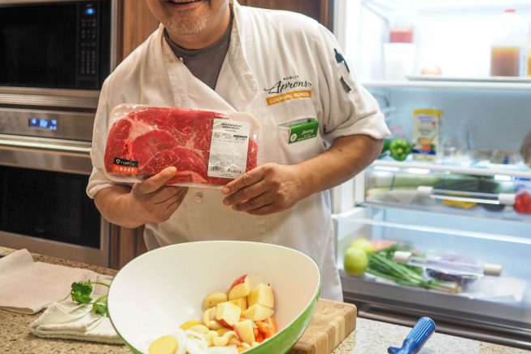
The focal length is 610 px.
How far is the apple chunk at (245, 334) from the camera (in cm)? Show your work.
Edge pixels: (249, 319), (249, 344)
Actual span ≈ 3.7 cm
Apparent span = 344 - 319 = 25 px
Depth = focal length * actual span / apparent span = 610 * 3.7 / 25 = 90.3 cm
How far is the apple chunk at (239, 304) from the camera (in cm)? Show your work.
Edge pixels: (229, 301), (247, 301)
Actual span ≈ 3.0 cm
Apparent span = 247 - 229 = 18 px
Depth = focal length * actual span / apparent span = 610 * 3.0 / 18 = 101.7 cm
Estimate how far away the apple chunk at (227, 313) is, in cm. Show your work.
Edge pixels: (214, 314), (241, 314)
Actual span ≈ 4.3 cm
Apparent span = 241 - 214 = 27 px
Depth = focal length * actual span / apparent span = 610 * 4.3 / 27 = 97.1 cm
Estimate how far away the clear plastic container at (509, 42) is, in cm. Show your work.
Edge pixels: (510, 8), (504, 77)
Actual span ≈ 26.2 cm
Apparent span = sqrt((510 - 504)^2 + (77 - 8)^2) = 69 px
Depth = focal length * actual span / apparent span = 610 * 26.2 / 69 = 231.6 cm
